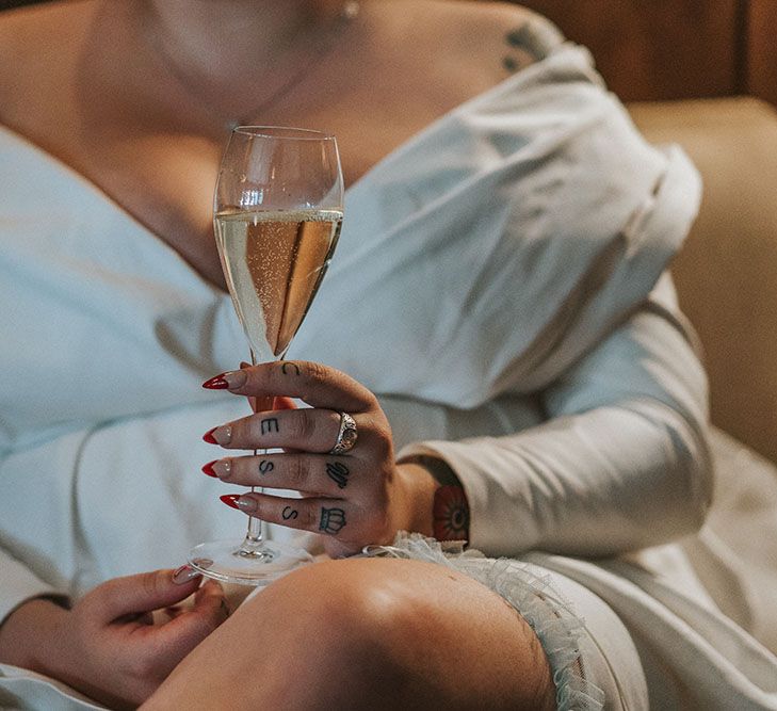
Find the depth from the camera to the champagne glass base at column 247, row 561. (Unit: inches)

32.4

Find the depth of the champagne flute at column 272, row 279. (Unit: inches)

31.1

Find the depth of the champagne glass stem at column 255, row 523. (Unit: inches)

33.6

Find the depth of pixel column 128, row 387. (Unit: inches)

41.4

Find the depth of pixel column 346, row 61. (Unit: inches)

46.2

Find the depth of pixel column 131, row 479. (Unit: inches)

40.3

